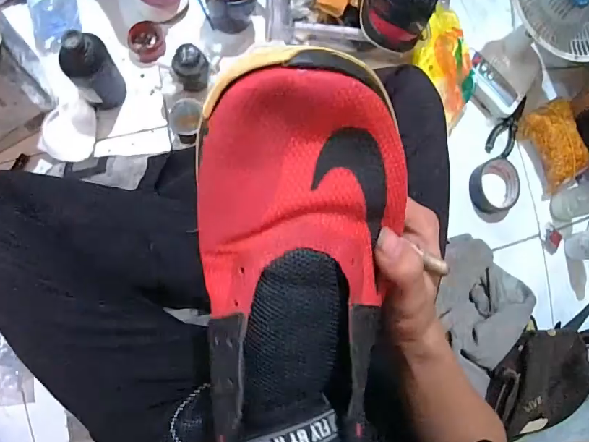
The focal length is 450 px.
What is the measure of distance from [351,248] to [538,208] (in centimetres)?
66.2

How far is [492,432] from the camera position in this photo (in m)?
0.366

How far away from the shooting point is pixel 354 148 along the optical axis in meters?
0.194

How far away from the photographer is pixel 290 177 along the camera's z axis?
0.194m

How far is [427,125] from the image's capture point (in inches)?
17.96

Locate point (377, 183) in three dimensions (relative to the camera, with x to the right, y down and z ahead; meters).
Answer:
(0.039, -0.017, 0.205)

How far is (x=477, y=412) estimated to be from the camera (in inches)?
13.82

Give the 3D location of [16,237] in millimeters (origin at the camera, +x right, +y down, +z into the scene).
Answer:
(-297, 22, 412)

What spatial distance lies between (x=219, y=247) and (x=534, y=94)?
0.758 meters

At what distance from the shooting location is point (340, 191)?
0.659 ft

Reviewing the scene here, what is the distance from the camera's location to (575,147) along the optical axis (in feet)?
2.155

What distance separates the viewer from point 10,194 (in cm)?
41.7

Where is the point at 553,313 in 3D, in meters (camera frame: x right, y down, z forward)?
(0.483, 0.171, 0.698)

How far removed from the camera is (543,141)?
67.7 cm
